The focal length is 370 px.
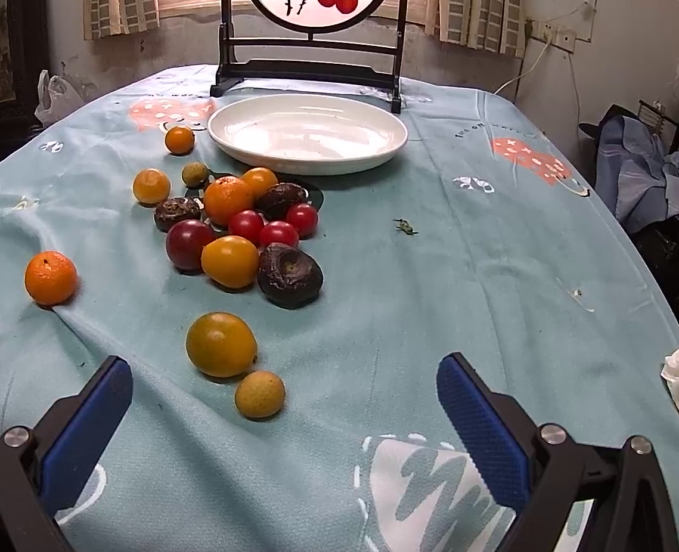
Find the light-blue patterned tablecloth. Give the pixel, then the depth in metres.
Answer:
[500, 282], 0.286 metres

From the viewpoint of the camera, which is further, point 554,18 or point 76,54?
point 76,54

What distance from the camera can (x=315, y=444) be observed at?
174 mm

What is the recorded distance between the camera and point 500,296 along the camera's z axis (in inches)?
10.78

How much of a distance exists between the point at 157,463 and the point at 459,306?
0.22 meters

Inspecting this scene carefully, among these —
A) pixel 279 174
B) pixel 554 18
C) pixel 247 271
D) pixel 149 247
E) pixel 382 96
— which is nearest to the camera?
pixel 247 271

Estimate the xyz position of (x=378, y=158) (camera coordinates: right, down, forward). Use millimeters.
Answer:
(43, -123, 372)

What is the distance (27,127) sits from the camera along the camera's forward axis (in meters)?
1.08

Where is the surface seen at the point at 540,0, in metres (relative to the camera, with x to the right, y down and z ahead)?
(0.768, -0.935, 0.878)

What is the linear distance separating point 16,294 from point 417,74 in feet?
4.25

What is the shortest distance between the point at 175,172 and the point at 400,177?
26.2 cm

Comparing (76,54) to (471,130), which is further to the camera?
(76,54)

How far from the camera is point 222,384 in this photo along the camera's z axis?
199 mm

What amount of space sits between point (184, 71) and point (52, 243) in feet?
2.30

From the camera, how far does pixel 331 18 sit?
55.5 cm

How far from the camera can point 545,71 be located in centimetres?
104.6

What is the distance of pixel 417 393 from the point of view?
0.678 feet

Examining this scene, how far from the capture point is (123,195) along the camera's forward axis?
336 mm
